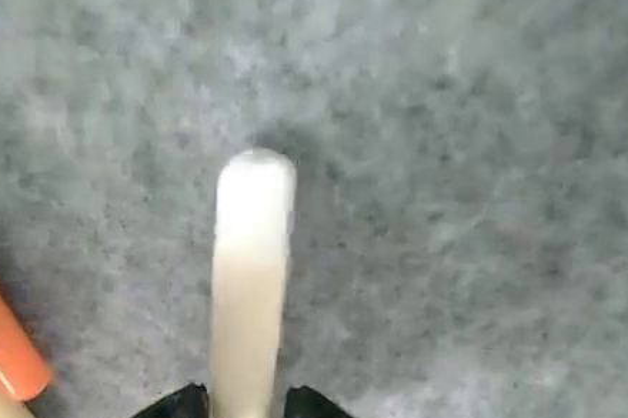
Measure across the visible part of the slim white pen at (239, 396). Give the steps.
Actual size ≈ 1.2 cm
Endpoints: (209, 395), (271, 398)
Size in the image = √((271 − 209)² + (398 − 395)²) = 62 px
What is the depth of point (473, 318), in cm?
12.2
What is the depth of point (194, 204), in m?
0.112
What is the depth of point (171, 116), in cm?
10.5
